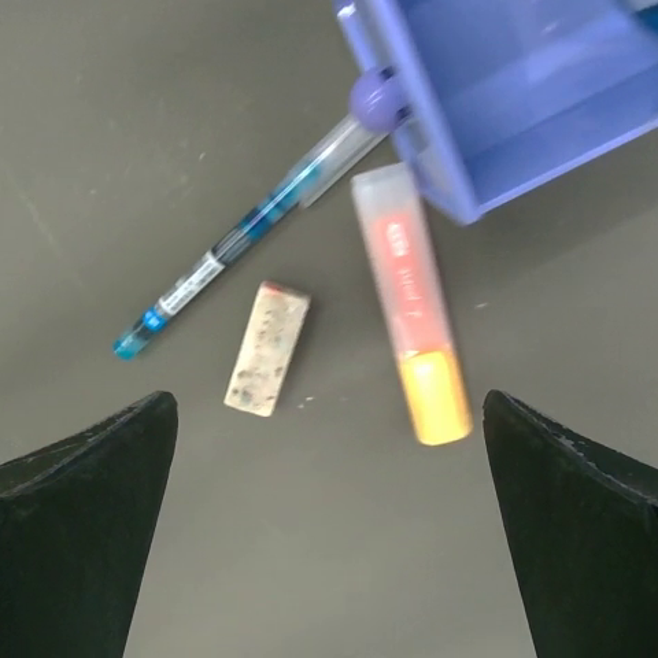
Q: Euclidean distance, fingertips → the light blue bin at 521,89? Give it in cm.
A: 14
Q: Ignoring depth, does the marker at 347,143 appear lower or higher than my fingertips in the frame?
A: higher
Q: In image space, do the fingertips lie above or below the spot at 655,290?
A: below
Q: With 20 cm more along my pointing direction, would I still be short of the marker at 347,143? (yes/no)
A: no
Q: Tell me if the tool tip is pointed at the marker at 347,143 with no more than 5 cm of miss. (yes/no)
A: yes
